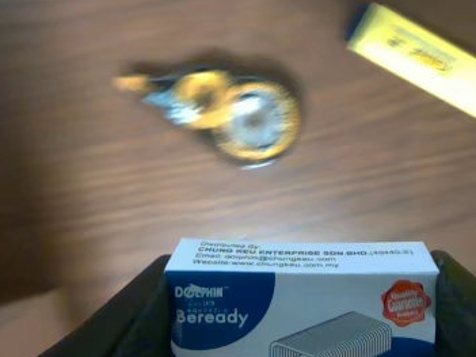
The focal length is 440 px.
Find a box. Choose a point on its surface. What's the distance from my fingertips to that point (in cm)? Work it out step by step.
Where the fingertips would meet: pixel (296, 288), depth ≈ 9.5 cm
Box: pixel (288, 307), depth ≈ 8.0 cm
Forward = object depth − fingertip depth = 8.0 − 9.5 = -1.5 cm
Right of the fingertips ≈ -0.1 cm
Down from the fingertips ≈ -0.2 cm
Distance = √(forward² + right² + down²) = √((-1.5)² + (-0.1)² + (-0.2)²) = 1.5 cm
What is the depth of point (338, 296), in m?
0.080
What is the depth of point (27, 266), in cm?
25.2
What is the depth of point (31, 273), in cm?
25.2
